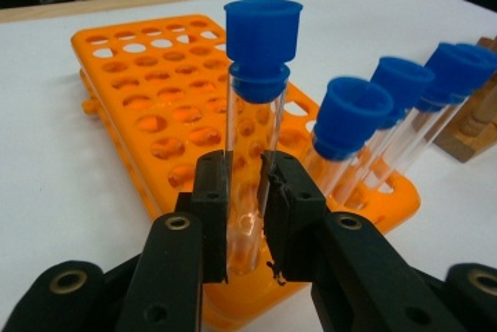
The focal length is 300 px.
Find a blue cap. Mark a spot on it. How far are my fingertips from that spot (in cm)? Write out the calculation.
Where the fingertips would meet: at (242, 186), depth: about 11.4 cm
Blue cap: at (358, 103), depth: about 7.6 cm
Ahead = object depth - fingertip depth = 7.6 - 11.4 = -3.8 cm
Right of the fingertips: about 2.6 cm
Down from the fingertips: about -2.3 cm
Straight-line distance = sqrt(ahead^2 + right^2 + down^2) = sqrt((-3.8)^2 + 2.6^2 + (-2.3)^2) = 5.1 cm
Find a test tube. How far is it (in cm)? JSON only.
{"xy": [401, 75], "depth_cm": 8.6}
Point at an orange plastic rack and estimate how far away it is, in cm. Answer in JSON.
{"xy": [155, 62], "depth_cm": 22.4}
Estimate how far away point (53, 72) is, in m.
0.28
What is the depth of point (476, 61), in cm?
10.7
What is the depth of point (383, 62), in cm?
9.2
